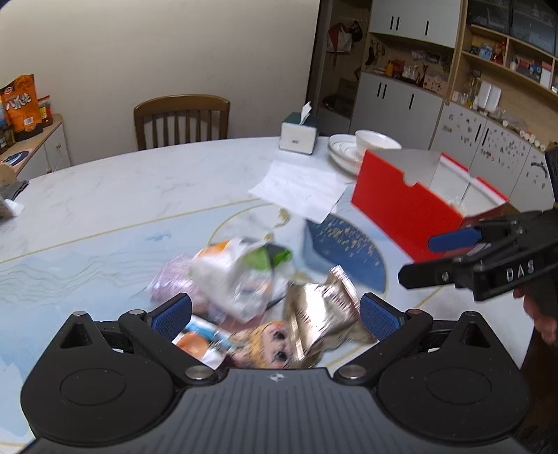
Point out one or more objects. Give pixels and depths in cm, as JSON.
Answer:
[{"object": "crumpled silver foil wrapper", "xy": [321, 311], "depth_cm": 23.8}, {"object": "marble table", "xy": [105, 196], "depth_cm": 40.9}, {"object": "purple pouch", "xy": [171, 279], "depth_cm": 22.6}, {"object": "white plastic bag", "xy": [241, 272], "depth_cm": 22.7}, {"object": "open red box", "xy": [405, 213], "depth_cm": 36.5}, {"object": "wooden chair", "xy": [182, 104], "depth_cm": 104.6}]

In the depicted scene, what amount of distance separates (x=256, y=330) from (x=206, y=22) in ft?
4.152

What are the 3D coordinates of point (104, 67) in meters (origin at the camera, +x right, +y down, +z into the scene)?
(-0.748, -0.714, 0.779)

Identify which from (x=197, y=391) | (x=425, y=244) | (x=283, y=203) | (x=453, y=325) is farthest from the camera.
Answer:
(x=283, y=203)

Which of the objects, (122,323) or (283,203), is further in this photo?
(283,203)

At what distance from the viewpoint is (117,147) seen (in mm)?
1039

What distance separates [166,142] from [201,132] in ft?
0.589

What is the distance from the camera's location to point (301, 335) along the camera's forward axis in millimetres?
229

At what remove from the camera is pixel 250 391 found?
5.3 centimetres

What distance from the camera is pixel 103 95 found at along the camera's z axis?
85.6 cm

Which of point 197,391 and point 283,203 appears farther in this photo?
point 283,203

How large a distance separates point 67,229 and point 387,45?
10.208 feet

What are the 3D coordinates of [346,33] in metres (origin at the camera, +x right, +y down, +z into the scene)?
(0.829, -2.349, 2.346)

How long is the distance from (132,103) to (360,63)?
2.396 m

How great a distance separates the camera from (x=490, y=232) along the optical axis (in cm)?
18.5

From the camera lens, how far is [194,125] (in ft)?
3.797

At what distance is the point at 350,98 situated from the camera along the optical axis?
2538 mm

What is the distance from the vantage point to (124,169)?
0.490m
